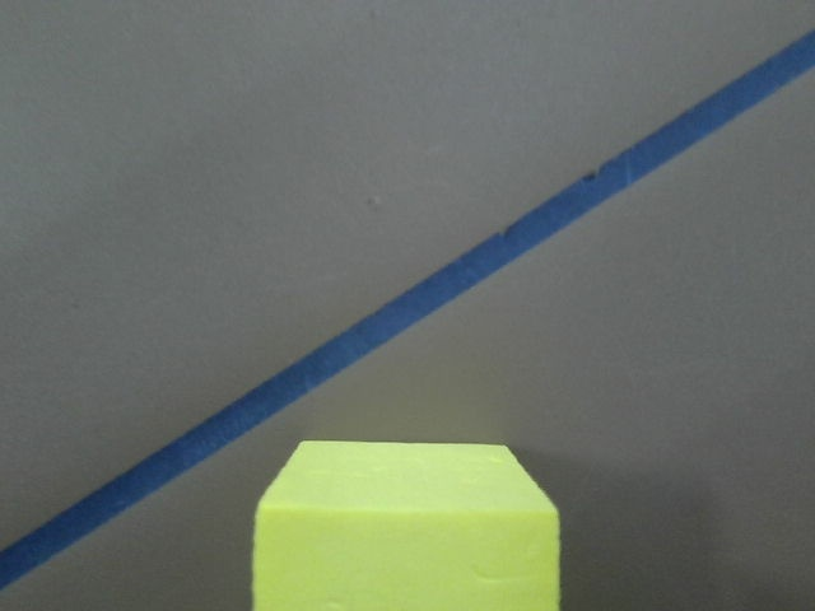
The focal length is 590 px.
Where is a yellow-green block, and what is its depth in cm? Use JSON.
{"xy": [369, 527], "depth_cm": 12.0}
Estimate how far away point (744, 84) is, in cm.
18.2
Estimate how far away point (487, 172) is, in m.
0.180
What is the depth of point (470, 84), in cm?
18.1
